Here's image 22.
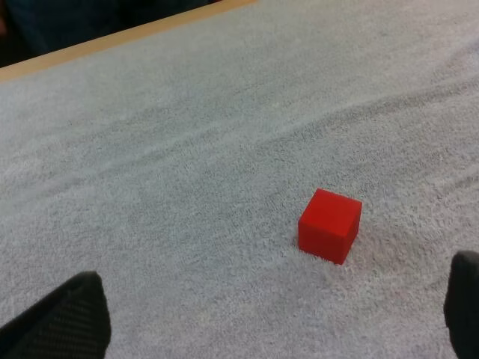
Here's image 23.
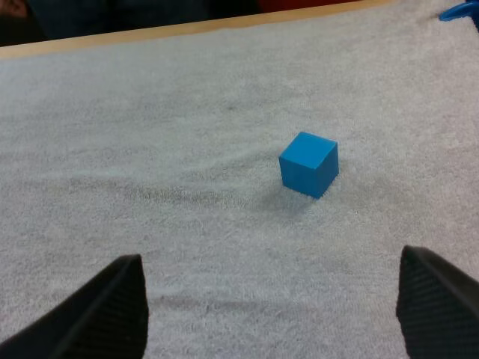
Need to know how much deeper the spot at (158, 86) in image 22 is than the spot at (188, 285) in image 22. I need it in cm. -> 20.8 centimeters.
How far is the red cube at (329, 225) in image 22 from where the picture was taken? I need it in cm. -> 34.6 centimeters.
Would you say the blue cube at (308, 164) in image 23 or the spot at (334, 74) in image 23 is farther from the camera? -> The spot at (334, 74) in image 23.
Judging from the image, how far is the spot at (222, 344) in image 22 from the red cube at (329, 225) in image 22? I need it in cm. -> 11.8 centimeters.
